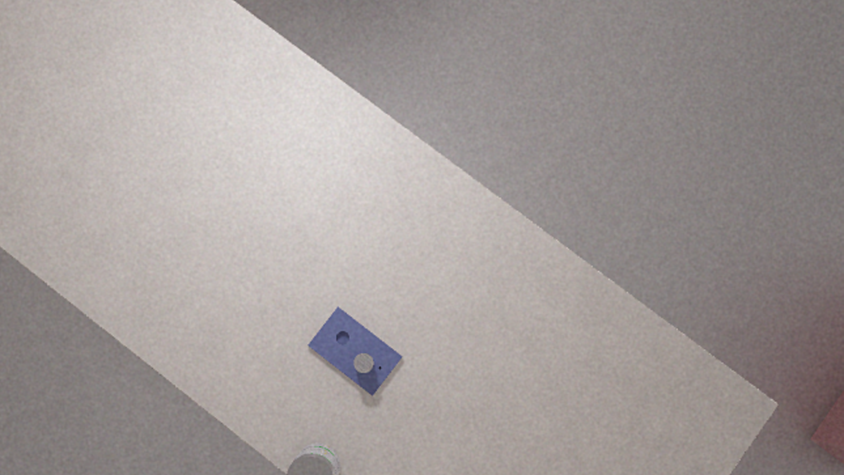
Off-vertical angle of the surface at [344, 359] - 90 deg
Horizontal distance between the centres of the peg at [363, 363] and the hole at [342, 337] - 5.3 cm
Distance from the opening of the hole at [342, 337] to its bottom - 0.9 cm
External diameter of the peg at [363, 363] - 3.1 cm
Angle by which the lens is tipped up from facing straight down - 11 deg
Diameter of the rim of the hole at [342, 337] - 2.2 cm
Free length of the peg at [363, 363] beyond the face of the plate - 4.0 cm
